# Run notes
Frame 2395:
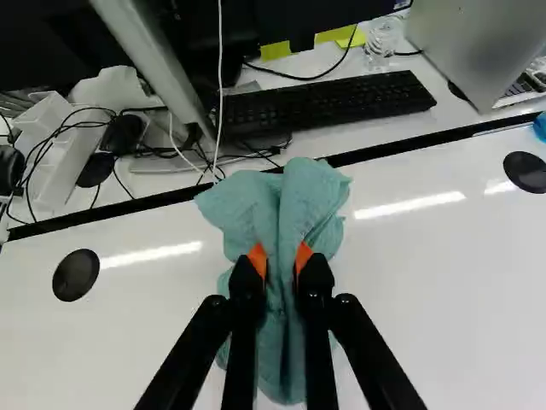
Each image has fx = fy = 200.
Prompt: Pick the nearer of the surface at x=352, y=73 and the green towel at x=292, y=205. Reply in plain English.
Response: the green towel at x=292, y=205

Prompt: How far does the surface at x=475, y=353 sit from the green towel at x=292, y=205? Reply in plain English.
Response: Around 33.6 cm.

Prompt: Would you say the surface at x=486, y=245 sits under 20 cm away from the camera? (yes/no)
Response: No.

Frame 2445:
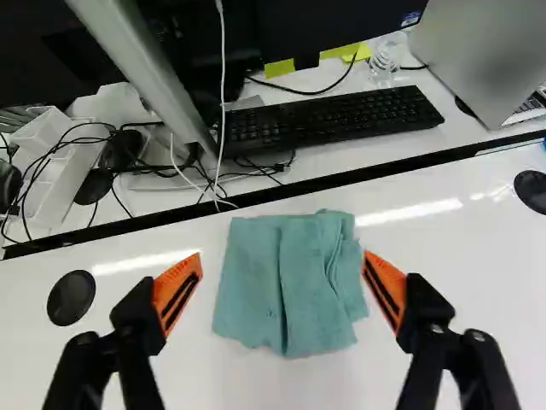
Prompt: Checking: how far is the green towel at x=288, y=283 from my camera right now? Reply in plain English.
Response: Its depth is about 29.0 cm.

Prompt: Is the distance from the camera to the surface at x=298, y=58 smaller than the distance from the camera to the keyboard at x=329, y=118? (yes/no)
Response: Yes.

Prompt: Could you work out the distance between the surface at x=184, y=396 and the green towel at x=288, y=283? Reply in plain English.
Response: I get 20.4 cm.

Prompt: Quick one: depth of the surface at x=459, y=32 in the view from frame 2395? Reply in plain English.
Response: Approximately 38.0 cm.

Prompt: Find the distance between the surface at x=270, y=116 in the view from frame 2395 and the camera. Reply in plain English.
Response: I'd say 40.4 cm.

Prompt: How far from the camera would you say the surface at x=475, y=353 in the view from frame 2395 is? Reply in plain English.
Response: 25.9 cm or so.

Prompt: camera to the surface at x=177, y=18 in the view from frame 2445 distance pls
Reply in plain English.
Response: It's roughly 25.9 cm from the lens.

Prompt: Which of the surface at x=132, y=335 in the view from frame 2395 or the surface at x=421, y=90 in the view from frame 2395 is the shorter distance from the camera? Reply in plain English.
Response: The surface at x=132, y=335 in the view from frame 2395 is in front.

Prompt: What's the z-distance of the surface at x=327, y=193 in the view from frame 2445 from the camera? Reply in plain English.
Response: Its depth is about 37.4 cm.

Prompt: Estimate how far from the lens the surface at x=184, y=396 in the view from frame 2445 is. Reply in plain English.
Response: Roughly 26.6 cm from the viewpoint.

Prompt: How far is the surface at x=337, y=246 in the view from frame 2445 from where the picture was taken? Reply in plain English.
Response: Close to 31.7 cm.

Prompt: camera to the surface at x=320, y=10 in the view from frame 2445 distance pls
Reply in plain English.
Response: Maybe 26.8 cm.

